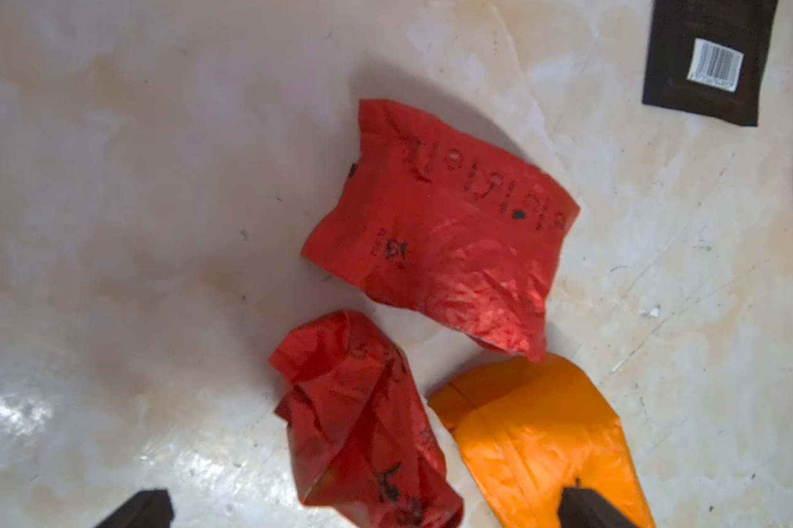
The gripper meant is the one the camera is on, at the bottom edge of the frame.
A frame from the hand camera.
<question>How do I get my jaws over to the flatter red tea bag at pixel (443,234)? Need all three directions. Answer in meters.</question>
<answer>Right: 0.025 m, then up: 0.042 m, then forward: 0.054 m</answer>
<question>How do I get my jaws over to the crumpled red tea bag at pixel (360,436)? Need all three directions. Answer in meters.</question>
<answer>Right: 0.000 m, then up: 0.005 m, then forward: 0.017 m</answer>
